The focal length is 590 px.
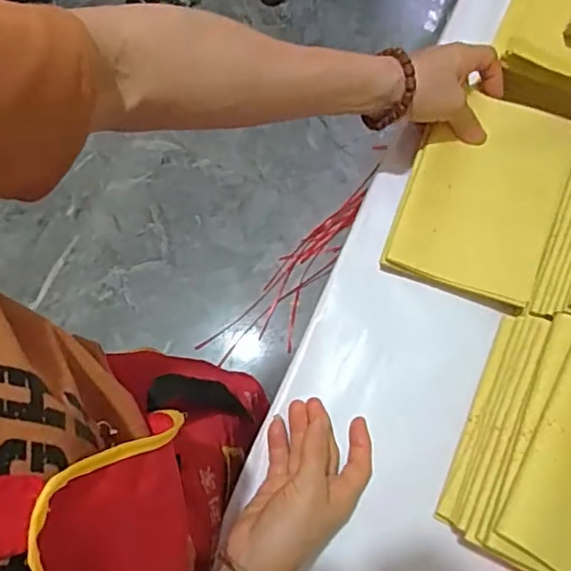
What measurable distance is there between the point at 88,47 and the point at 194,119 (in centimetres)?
9.2

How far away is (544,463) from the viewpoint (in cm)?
36.0

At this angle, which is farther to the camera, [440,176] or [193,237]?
[193,237]

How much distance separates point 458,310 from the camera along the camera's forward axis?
50.5cm

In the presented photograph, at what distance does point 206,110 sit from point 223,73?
26 millimetres

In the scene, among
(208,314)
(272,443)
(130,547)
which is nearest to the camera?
(130,547)

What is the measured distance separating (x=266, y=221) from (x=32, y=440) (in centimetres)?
125.9

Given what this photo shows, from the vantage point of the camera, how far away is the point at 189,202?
146.2 centimetres

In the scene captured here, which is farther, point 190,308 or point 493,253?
point 190,308

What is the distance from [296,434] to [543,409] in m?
0.173

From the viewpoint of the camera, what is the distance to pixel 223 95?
0.364 m

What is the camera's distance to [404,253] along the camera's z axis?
46.8cm

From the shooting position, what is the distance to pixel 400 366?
1.669ft

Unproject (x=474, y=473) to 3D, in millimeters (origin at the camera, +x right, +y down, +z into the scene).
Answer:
(132, 131, 411)

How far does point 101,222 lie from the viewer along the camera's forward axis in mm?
1446

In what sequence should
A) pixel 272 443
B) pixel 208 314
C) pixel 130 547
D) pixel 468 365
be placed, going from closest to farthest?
pixel 130 547 < pixel 272 443 < pixel 468 365 < pixel 208 314

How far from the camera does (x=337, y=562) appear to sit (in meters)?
0.444

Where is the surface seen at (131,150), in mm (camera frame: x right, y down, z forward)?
(-392, -344, 1510)

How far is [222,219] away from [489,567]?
112.8cm

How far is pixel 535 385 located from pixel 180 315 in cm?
108.6

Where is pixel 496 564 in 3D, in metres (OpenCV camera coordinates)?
(0.157, 0.209, 0.441)

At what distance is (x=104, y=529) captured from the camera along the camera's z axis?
0.236 metres

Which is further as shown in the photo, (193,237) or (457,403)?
(193,237)
